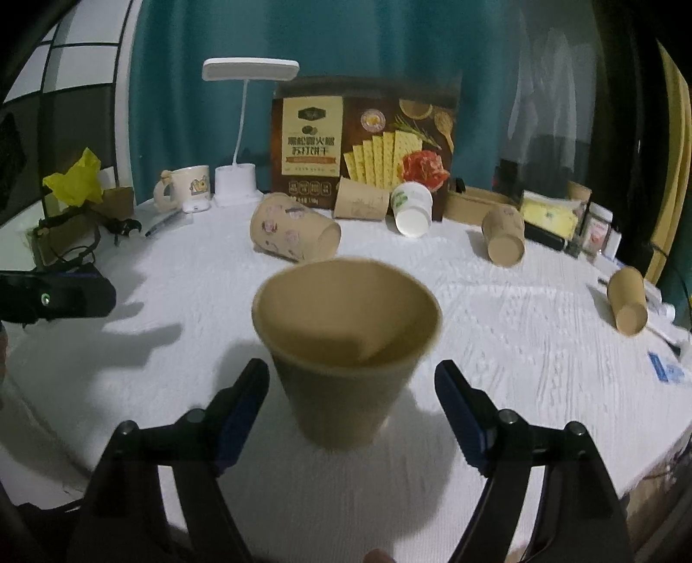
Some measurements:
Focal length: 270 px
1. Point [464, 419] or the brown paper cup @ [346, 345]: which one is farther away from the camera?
the brown paper cup @ [346, 345]
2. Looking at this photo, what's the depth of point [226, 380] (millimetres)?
roughly 159 mm
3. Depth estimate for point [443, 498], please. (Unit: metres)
roughly 0.101 m
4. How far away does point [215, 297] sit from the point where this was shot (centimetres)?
roughly 23.3 cm
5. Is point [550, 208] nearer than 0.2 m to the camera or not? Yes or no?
no
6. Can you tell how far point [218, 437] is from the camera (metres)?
roughly 0.065 m
